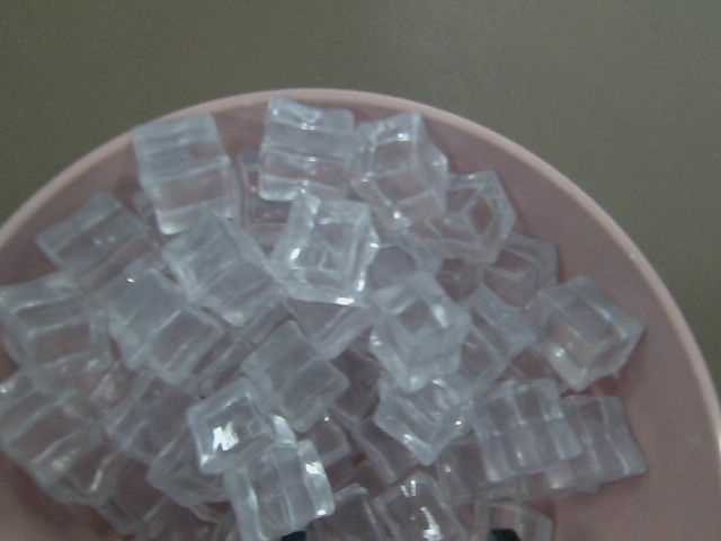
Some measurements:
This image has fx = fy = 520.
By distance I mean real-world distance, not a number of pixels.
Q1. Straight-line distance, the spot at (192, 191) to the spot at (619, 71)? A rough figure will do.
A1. About 22 centimeters apart.

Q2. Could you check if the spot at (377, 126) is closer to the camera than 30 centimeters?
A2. Yes

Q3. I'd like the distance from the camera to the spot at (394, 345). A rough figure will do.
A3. It's 15 centimeters away.

